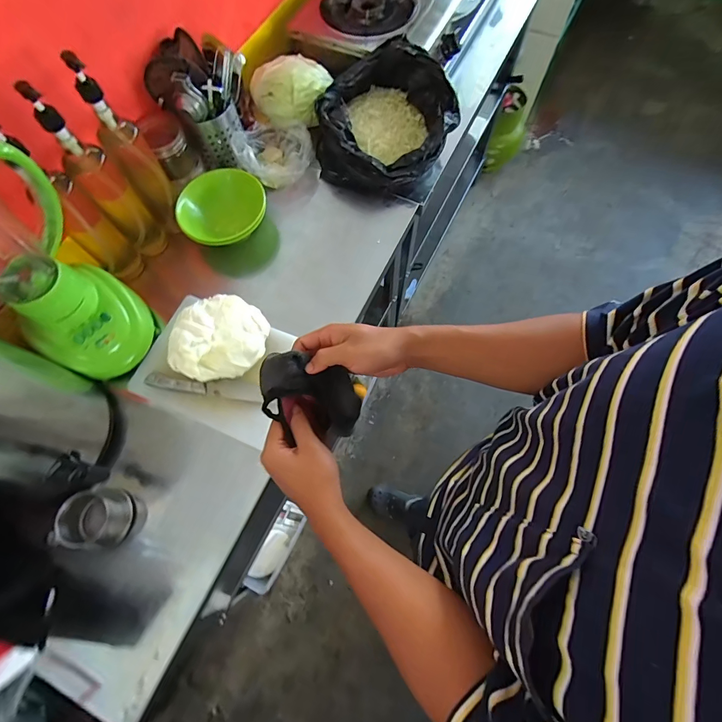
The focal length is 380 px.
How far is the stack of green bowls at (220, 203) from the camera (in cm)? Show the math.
Edge pixels: (175, 207), (266, 207)
Physical size ~ 18.1 cm
Size in the image = 266 - 175 = 91 px
Depth = focal length * physical size / size in the image = 380 * 18.1 / 91 = 75.6 cm
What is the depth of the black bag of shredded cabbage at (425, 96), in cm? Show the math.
Edge pixels: (393, 38), (393, 194)
Physical size ~ 32.1 cm
Size in the image = 194 - 38 = 156 px
Depth = focal length * physical size / size in the image = 380 * 32.1 / 156 = 78.2 cm
